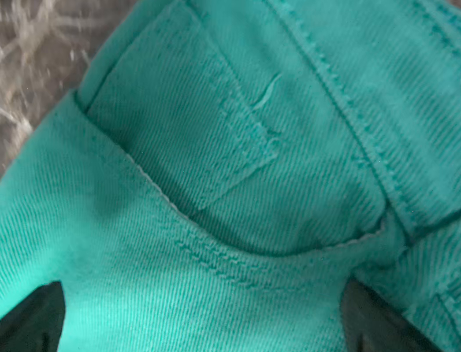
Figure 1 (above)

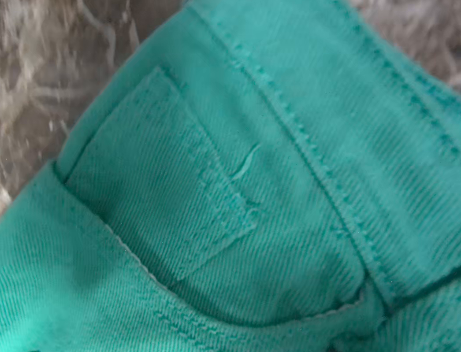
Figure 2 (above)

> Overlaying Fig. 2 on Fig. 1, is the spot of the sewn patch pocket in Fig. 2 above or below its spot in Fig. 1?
Below
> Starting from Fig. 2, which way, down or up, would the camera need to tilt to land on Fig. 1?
Down
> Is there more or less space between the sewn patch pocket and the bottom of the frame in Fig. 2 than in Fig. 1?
Less
